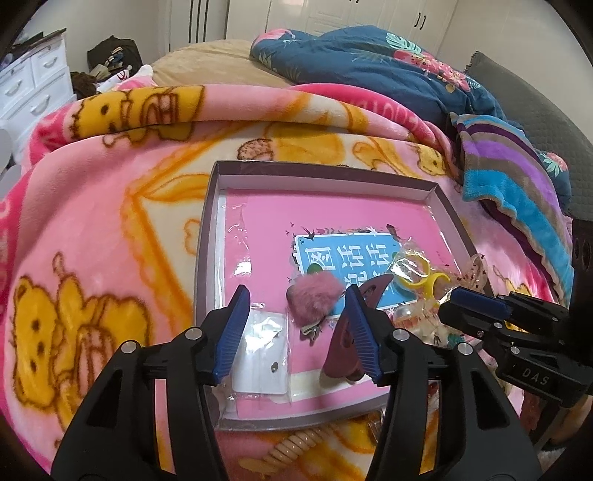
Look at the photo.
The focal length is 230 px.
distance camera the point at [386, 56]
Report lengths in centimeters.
Around 39.0 centimeters.

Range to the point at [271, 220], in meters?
Around 0.230 meters.

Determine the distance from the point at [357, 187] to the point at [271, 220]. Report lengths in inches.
Around 4.7 inches.

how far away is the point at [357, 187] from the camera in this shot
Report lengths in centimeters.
Around 27.3 centimeters.

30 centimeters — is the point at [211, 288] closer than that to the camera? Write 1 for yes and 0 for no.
1

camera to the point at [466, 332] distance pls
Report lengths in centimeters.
Around 11.5 centimeters.

